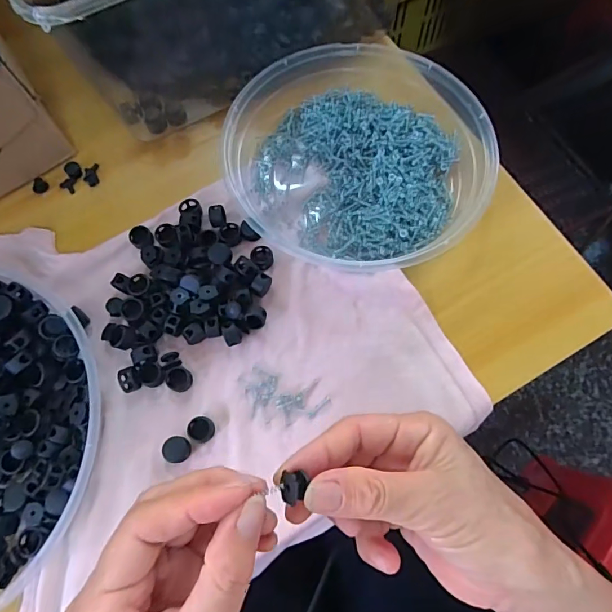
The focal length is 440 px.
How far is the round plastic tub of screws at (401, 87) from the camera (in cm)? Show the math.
Edge pixels: (221, 154), (498, 154)
True span ≈ 21.7 cm
Span in pixels = 498 − 221 = 277 px
Depth = focal length × true span / span in pixels = 440 × 21.7 / 277 = 34.5 cm
